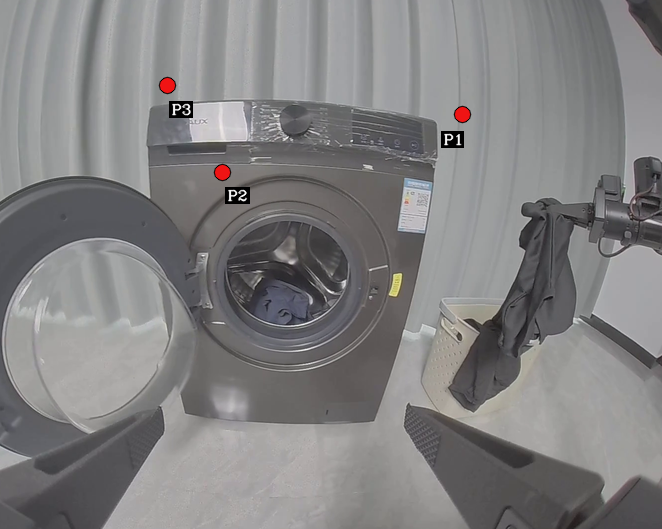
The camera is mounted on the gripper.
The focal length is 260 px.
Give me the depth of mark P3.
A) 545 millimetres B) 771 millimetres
B)

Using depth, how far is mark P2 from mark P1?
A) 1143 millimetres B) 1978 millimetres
A)

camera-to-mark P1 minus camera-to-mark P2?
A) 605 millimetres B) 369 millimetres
A)

